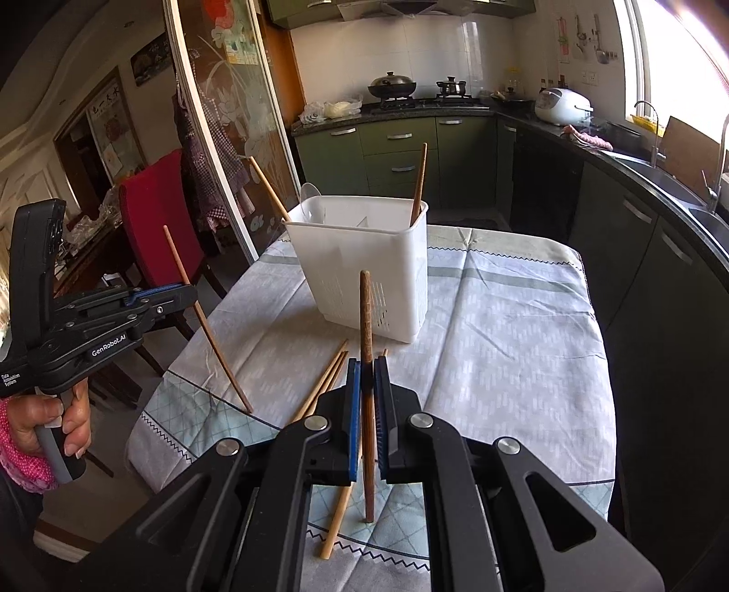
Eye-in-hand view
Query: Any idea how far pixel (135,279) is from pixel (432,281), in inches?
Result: Close to 97.2in.
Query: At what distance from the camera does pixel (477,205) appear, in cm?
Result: 179.9cm, roughly.
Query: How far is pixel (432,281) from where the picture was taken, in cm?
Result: Roughly 40.8cm.
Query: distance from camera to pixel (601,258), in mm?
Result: Approximately 717mm.
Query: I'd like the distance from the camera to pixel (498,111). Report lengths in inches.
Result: 50.0in, roughly.
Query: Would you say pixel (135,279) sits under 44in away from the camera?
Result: no
